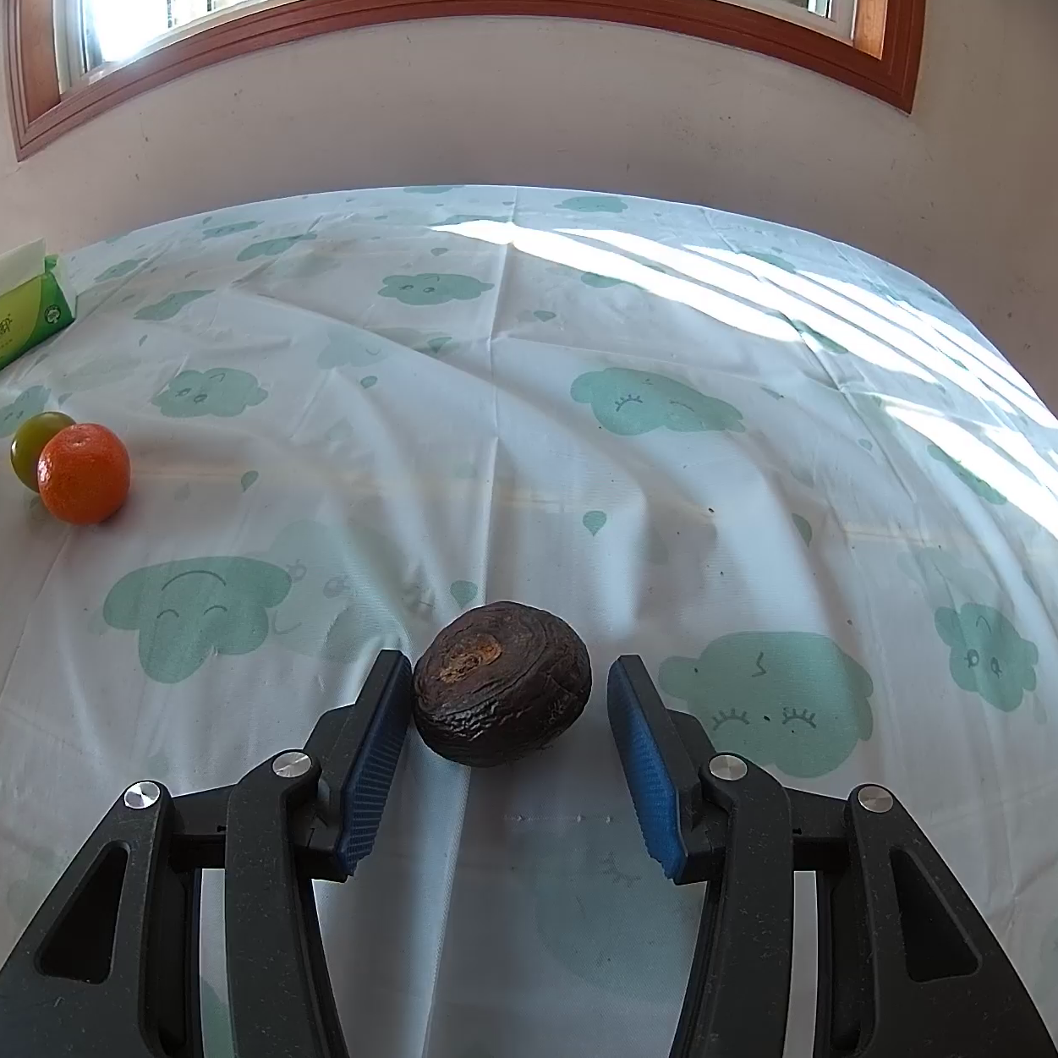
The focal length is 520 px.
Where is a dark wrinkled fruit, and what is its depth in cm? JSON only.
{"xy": [502, 677], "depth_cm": 9.9}
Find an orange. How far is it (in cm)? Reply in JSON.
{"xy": [84, 464], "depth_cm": 13.9}
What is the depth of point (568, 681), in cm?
9.9
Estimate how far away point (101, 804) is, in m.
0.094
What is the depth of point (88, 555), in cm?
14.7
